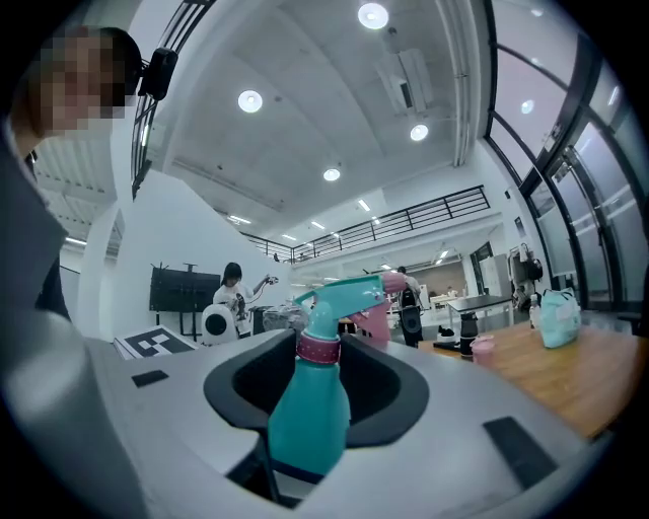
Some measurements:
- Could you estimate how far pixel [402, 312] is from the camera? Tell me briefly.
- Pixel [402, 312] is at a depth of 213 cm.
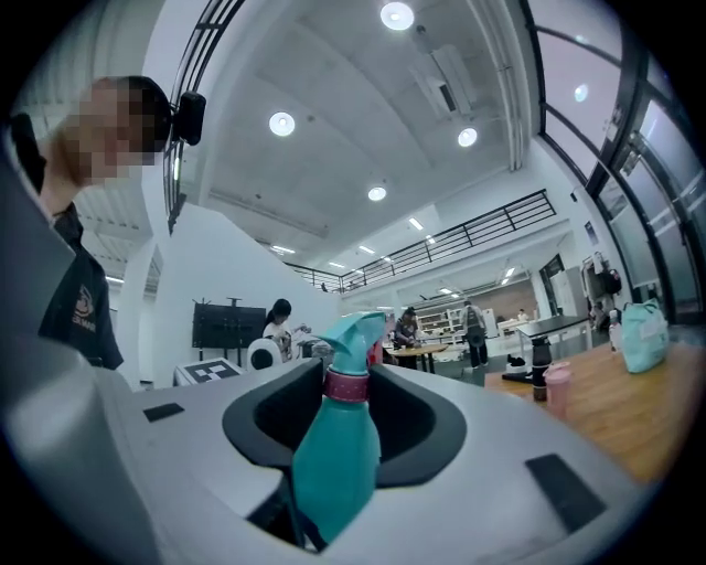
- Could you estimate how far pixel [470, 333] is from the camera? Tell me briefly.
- Pixel [470, 333] is at a depth of 255 cm.
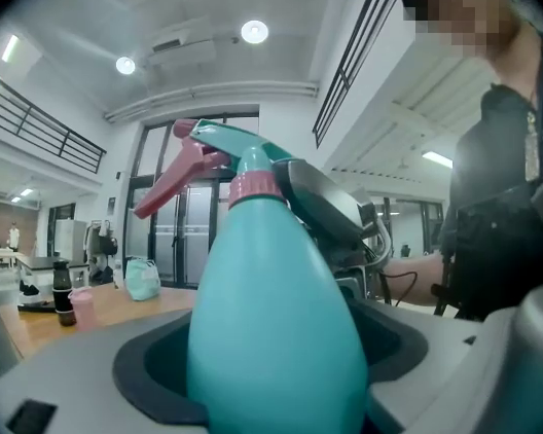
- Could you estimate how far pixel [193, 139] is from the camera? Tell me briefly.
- Pixel [193, 139] is at a depth of 13 cm.
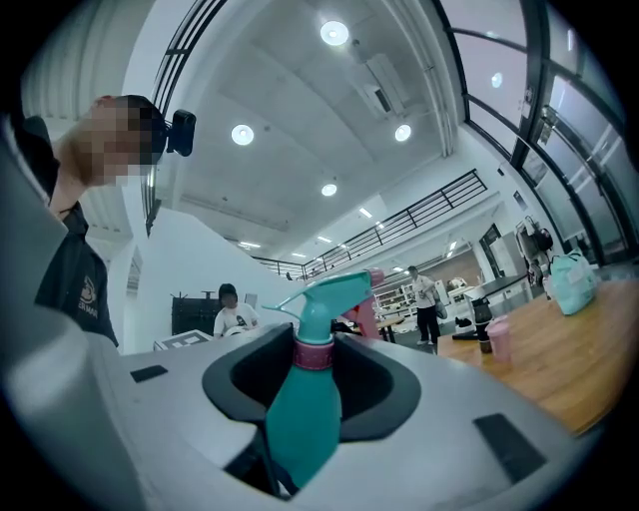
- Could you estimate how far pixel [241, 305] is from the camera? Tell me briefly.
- Pixel [241, 305] is at a depth of 159 cm.
